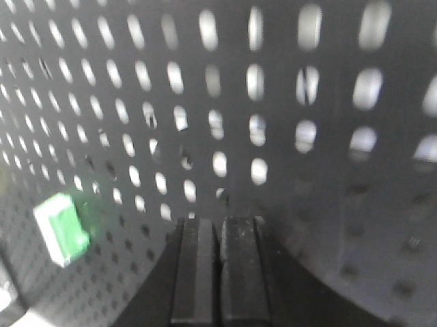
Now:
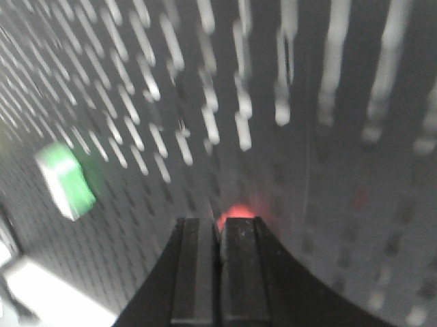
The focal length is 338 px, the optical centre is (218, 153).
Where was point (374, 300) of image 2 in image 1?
out of view
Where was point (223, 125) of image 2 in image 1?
[228, 156]
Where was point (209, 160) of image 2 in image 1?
[214, 197]
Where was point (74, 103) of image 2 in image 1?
[67, 138]
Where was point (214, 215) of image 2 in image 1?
hidden
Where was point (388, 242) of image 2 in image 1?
out of view
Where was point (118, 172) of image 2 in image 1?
[114, 212]
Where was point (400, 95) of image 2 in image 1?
out of view
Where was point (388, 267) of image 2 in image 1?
out of view
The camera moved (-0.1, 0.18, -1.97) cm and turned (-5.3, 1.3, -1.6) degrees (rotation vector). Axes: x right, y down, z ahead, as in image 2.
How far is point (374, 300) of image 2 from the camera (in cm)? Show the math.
In image 1: out of view, so can't triangulate
Depth by eye ≈ 16.0 cm
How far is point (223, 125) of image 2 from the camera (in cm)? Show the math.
In image 1: (228, 156)
Lens distortion: small
Corrected for the turn = (228, 156) rotated by (5.3, -1.3, 1.6) degrees = (221, 125)
Parallax in x = 221 - 223 = -2 px, too small to triangulate
Depth by eye ≈ 16.0 cm
